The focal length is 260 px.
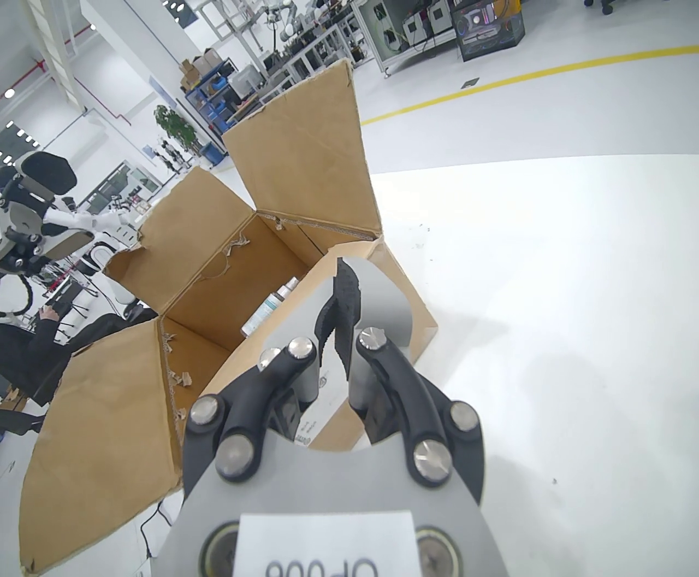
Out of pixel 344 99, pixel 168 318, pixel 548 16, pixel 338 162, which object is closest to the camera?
pixel 344 99

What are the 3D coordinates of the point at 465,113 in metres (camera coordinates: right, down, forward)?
(0.856, -1.128, 1.708)

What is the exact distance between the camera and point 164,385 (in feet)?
0.868

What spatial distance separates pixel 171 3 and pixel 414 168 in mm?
6646

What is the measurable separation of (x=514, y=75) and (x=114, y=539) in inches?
140.66

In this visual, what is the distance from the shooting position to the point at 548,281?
267 millimetres

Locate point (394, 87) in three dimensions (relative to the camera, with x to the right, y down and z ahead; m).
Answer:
(0.601, -2.102, 2.767)

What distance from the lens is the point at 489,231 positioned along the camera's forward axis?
34.5 centimetres

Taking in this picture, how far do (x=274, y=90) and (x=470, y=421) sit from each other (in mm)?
5742

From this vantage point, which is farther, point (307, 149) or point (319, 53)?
point (319, 53)

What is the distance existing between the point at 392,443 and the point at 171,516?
1.631 m

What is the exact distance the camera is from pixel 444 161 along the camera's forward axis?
1.546 meters

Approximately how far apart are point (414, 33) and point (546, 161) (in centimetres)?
329.2

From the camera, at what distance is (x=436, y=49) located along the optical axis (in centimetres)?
269.8

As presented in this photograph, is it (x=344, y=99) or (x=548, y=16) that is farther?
(x=548, y=16)

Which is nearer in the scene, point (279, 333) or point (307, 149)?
point (279, 333)

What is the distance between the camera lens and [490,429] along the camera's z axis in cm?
22.5

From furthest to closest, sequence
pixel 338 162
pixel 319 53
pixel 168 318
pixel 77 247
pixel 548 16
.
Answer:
1. pixel 319 53
2. pixel 548 16
3. pixel 168 318
4. pixel 77 247
5. pixel 338 162

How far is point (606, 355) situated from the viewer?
0.205 m

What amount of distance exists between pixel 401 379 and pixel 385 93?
3483 mm

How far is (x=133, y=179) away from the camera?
220.78 inches

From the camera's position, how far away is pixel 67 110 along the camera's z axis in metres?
4.912

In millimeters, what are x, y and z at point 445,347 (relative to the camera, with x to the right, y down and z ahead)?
(119, 76, 292)
